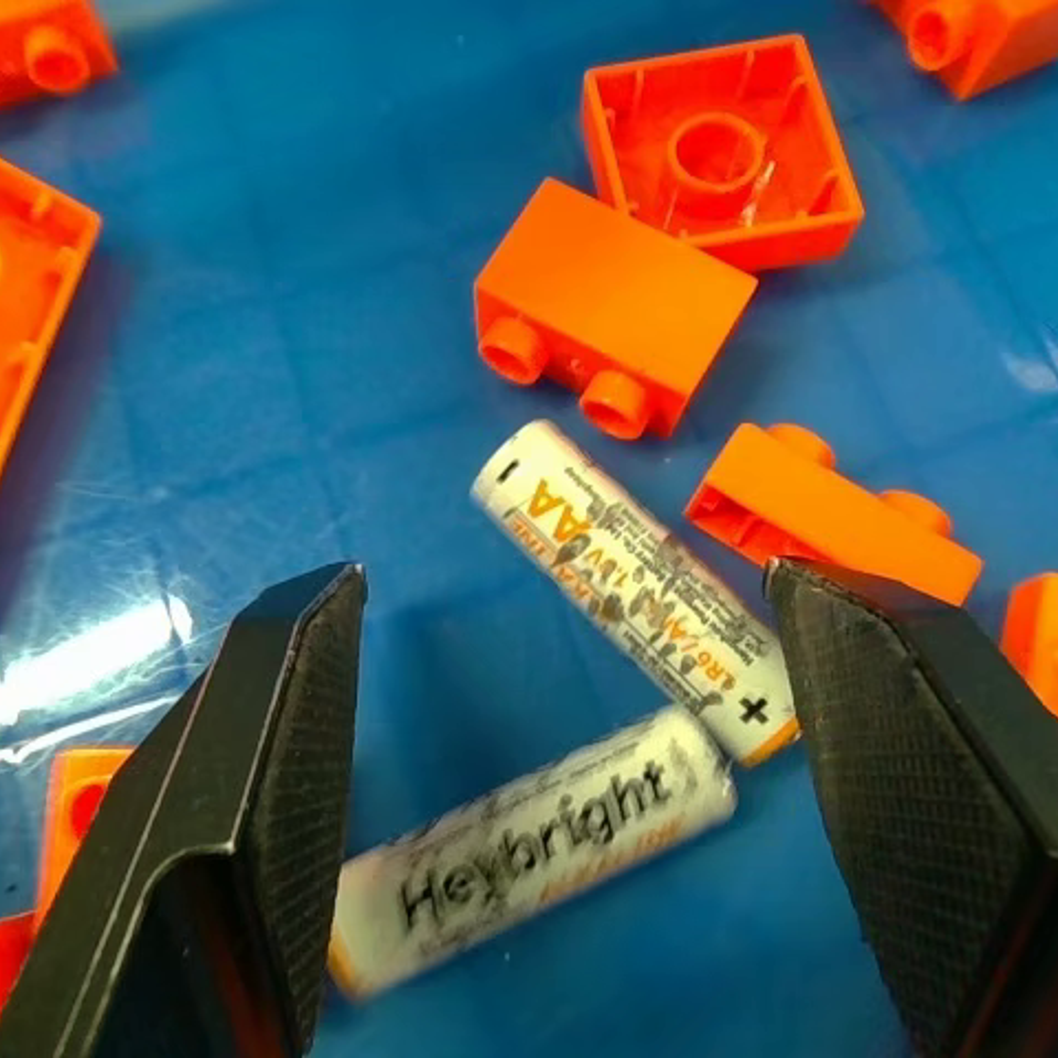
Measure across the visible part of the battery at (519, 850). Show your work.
Real size ≈ 1.4 cm
Edge pixels: (492, 795), (546, 904)
Size in the image = √((546 − 492)² + (904 − 795)²) = 122 px
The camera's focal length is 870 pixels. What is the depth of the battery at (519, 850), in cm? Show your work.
Distance = focal length × real size ÷ size in the image = 870 × 1.4 ÷ 122 = 10.0 cm
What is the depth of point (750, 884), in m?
0.11
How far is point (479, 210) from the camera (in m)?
0.14
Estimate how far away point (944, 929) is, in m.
0.07
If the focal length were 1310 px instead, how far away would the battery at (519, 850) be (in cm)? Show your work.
Distance = focal length × real size ÷ size in the image = 1310 × 1.4 ÷ 122 = 15.0 cm
